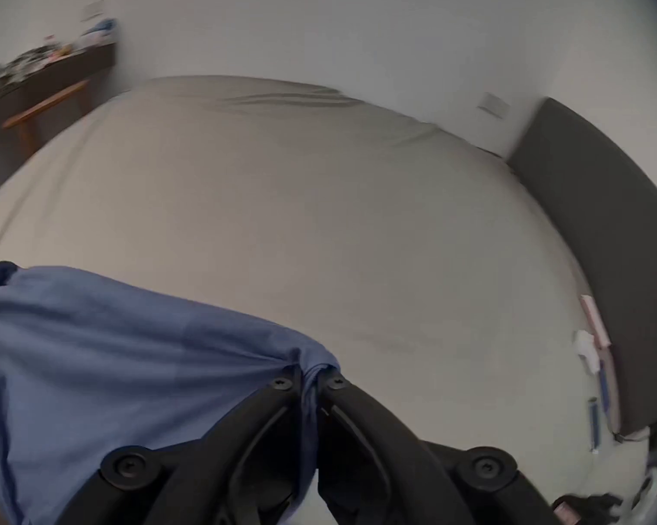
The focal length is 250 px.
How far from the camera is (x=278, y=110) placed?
2.439ft

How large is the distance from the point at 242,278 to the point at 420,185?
0.539 m

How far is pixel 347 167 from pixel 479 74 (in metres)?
0.981

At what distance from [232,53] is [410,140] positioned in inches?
34.08

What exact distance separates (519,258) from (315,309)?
2.047 ft

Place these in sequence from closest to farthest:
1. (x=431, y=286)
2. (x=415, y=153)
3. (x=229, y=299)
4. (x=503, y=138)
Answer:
(x=229, y=299), (x=431, y=286), (x=415, y=153), (x=503, y=138)

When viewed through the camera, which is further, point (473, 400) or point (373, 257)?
point (373, 257)

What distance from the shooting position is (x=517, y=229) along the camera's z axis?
2.258 ft

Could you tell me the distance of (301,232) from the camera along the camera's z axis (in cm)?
38.5

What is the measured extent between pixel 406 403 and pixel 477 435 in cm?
13.6

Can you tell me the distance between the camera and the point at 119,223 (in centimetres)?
29.1

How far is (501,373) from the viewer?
32.3 centimetres

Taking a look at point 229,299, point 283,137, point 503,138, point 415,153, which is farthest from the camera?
point 503,138

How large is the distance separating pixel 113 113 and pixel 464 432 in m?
1.259

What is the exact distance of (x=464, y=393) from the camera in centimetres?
28.6

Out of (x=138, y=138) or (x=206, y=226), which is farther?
(x=138, y=138)

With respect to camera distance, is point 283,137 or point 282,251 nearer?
point 282,251

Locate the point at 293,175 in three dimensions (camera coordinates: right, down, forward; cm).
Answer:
(-7.2, -18.0, 48.6)

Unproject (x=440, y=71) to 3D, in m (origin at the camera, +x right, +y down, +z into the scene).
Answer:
(0.538, -0.865, 0.827)

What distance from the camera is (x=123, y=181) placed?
1.145ft

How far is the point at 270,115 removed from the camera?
692mm

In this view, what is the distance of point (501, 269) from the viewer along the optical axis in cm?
50.1

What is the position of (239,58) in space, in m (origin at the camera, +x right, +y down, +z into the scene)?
(-0.370, -0.909, 0.789)
